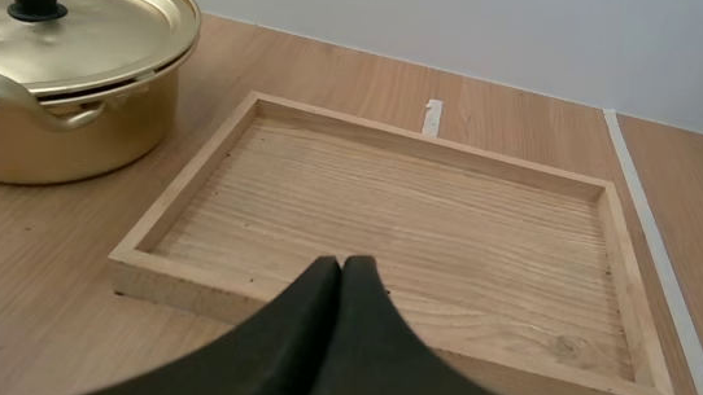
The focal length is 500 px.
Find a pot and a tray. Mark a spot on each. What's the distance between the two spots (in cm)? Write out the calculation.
Pot: pixel (88, 40), depth ≈ 27.2 cm
Tray: pixel (503, 254), depth ≈ 29.3 cm
Offset across the image ≈ 26.1 cm
Depth offset = 29.3 - 27.2 = 2.1 cm
Straight-line distance = √(offset across the image² + depth offset²) = √(26.1² + 2.1²) = 26.2 cm
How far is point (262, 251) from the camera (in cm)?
26.2
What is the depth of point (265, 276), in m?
0.250
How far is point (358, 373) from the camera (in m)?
0.064
